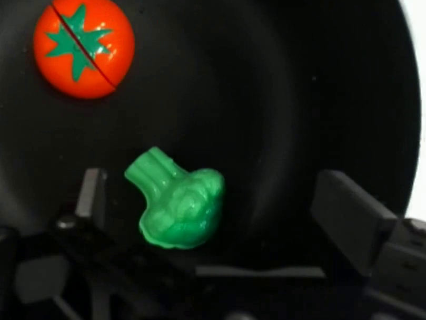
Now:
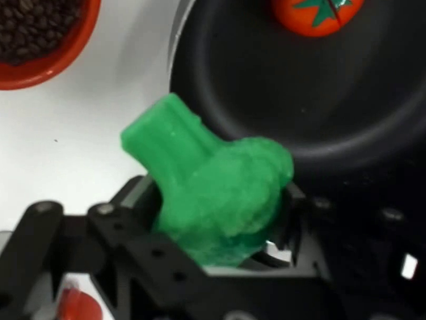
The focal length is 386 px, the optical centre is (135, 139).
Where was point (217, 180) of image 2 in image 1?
moved
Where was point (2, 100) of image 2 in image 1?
out of view
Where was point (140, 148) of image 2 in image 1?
moved
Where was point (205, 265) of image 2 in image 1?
on the gripper
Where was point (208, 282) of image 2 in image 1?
on the gripper
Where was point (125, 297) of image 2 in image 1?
on the gripper
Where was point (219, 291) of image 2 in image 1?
on the gripper
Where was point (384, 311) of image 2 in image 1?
on the gripper
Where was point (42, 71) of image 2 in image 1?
out of view
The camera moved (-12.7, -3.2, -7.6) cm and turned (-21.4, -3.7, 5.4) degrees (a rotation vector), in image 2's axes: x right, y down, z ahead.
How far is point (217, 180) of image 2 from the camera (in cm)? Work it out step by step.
In image 1: it moved, so can't triangulate
Depth: about 12.8 cm
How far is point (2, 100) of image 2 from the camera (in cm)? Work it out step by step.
In image 1: out of view, so can't triangulate
Depth: about 36.2 cm
